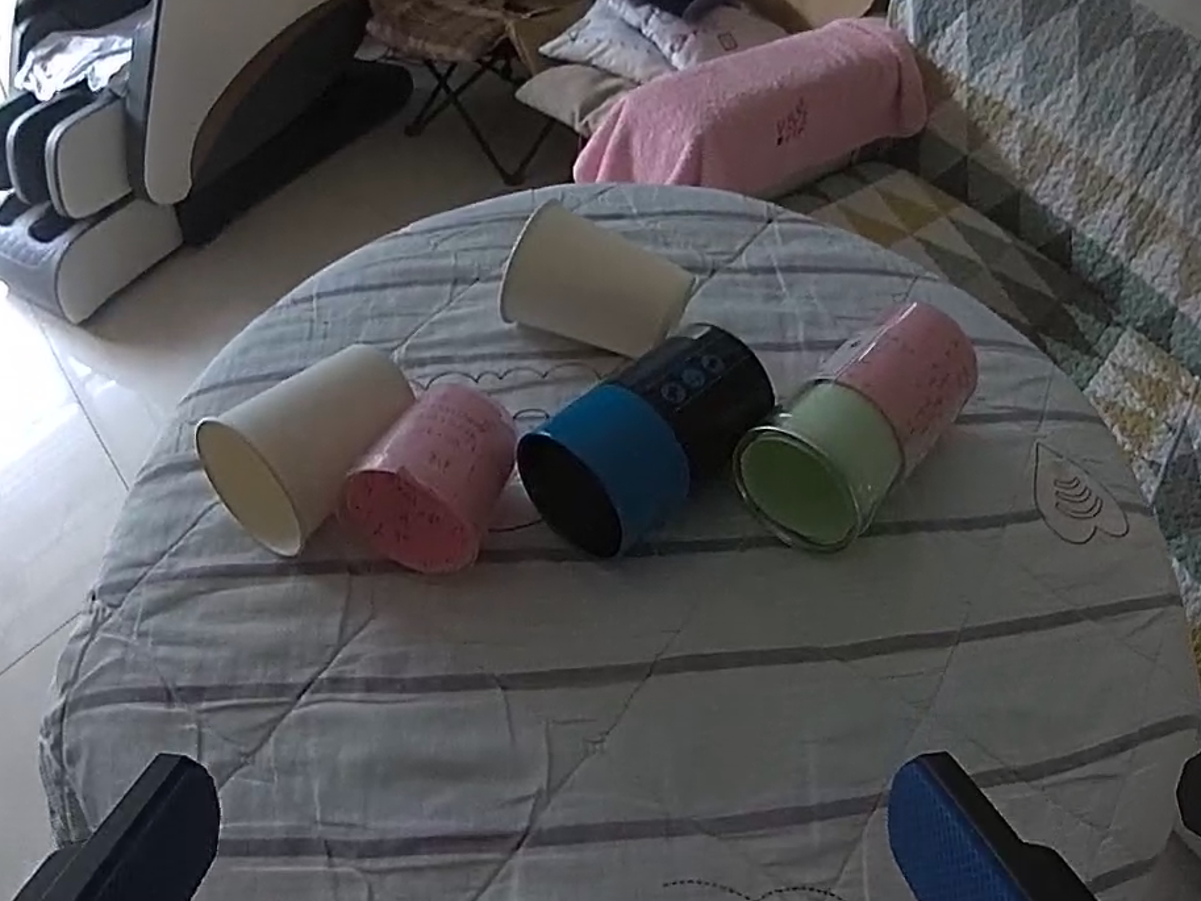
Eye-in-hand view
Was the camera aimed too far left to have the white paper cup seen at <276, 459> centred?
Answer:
no
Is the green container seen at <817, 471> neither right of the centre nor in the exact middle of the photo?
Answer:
no
